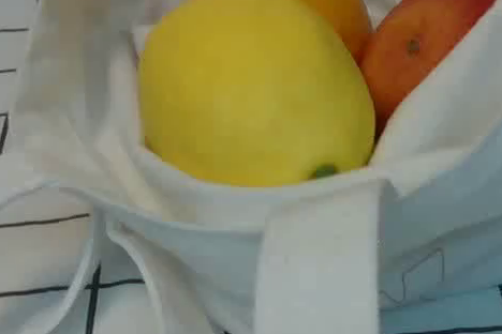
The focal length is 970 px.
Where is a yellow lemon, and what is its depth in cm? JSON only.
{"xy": [256, 104], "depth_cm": 25.6}
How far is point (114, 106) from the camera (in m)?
0.341
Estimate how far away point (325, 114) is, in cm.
26.2
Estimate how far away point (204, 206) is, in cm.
25.3
